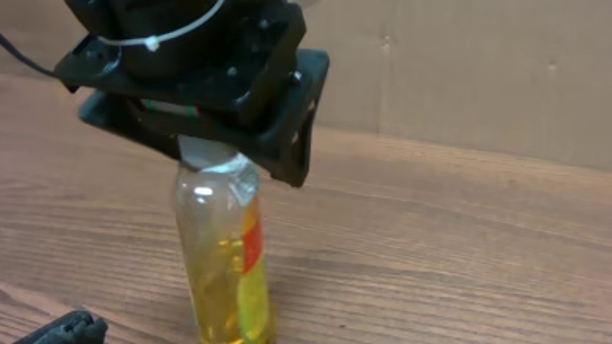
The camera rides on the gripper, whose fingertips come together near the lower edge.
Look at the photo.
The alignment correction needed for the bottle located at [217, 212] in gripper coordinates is 8.2 cm to the left and 6.7 cm down.
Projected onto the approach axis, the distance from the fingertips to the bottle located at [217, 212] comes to 15.6 cm.
